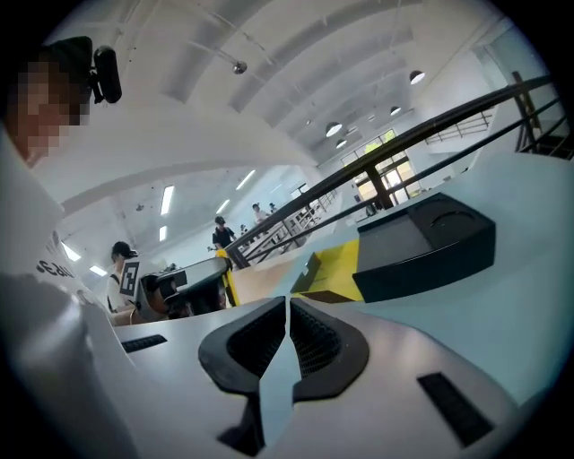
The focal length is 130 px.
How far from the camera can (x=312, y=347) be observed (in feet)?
0.233

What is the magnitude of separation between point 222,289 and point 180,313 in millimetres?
77

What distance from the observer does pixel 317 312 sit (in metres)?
0.076

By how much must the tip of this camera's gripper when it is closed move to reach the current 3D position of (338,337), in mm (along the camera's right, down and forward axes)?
(31, -1, -53)

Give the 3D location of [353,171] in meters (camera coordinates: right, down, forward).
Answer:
(0.319, -0.292, 0.601)

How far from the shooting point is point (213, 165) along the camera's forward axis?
1.822m

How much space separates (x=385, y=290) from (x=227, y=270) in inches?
9.77

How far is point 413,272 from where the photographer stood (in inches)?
6.06

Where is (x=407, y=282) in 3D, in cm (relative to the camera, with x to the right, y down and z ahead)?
(18.3, 8.0, 16.2)

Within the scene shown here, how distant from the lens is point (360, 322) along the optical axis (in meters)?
0.061

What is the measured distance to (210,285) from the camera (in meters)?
0.174

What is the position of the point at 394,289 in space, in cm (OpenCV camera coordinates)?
(16.9, 9.4, 17.6)

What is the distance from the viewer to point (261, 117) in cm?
328.2

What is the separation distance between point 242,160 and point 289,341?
2.791 m

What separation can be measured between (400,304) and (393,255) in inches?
3.19

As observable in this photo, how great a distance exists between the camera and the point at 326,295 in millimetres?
254

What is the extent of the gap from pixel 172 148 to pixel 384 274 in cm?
223.7

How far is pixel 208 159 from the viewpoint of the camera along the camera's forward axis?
1697 mm
